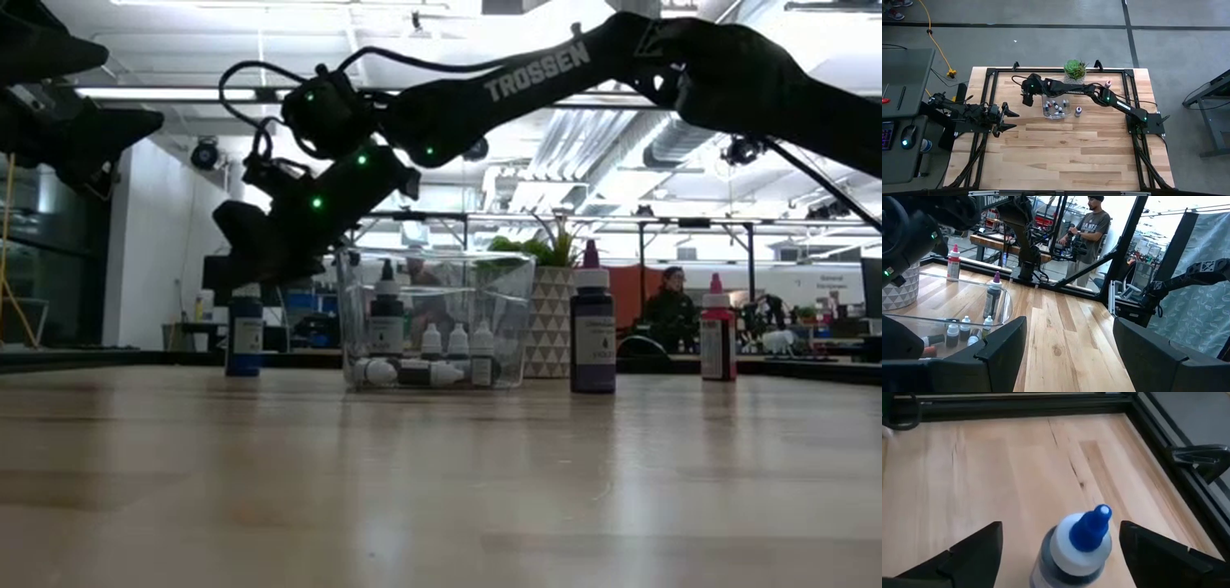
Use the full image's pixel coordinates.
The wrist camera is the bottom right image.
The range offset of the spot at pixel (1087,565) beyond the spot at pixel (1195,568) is 3.5 centimetres.
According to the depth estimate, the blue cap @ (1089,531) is 9.2 centimetres from the camera.
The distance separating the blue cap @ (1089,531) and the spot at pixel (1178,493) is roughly 21.0 centimetres.
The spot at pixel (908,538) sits 17.3 centimetres from the camera.
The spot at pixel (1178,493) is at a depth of 26.0 centimetres.
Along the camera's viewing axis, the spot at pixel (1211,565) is 6.5 centimetres out.
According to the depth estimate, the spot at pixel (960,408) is 25.3 centimetres from the camera.
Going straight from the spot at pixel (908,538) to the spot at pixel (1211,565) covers 20.0 centimetres.
